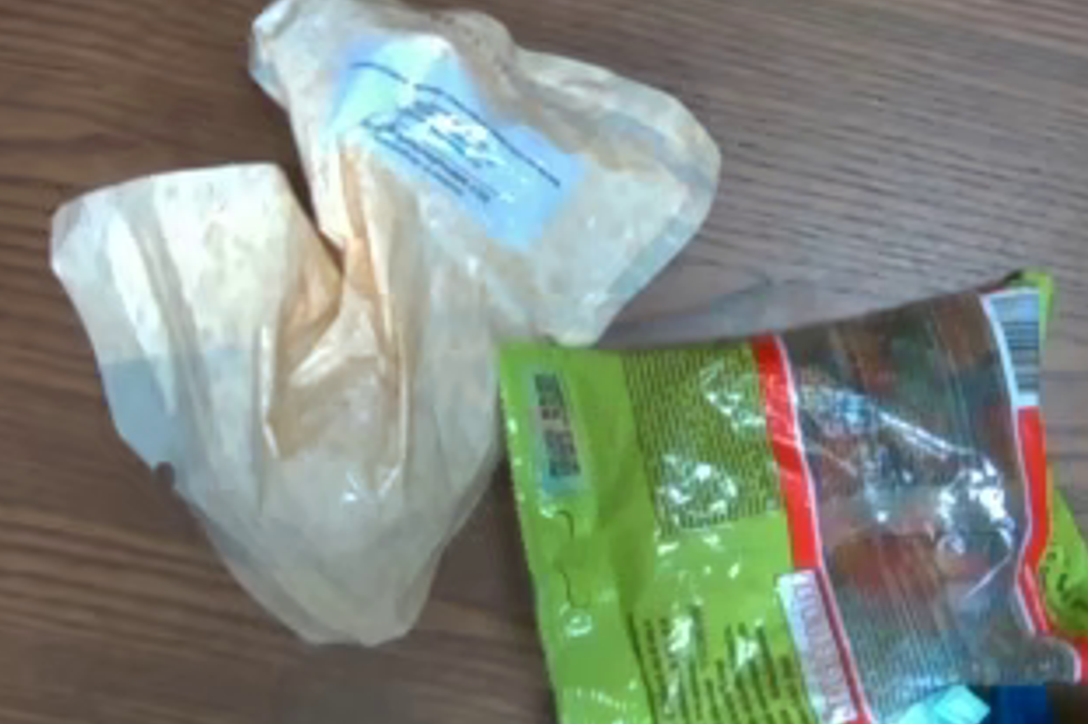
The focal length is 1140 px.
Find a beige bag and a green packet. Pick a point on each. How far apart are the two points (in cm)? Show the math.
Beige bag: pixel (509, 173), depth ≈ 31.2 cm
Green packet: pixel (813, 561), depth ≈ 33.7 cm
Gap in the image plane ≈ 13.9 cm
Depth gap = 33.7 − 31.2 = 2.5 cm
Straight-line distance = √(gap in the image plane² + depth gap²) = √(13.9² + 2.5²) = 14.1 cm
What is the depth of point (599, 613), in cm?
33.1
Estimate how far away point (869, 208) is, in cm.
36.6
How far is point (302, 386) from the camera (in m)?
0.303
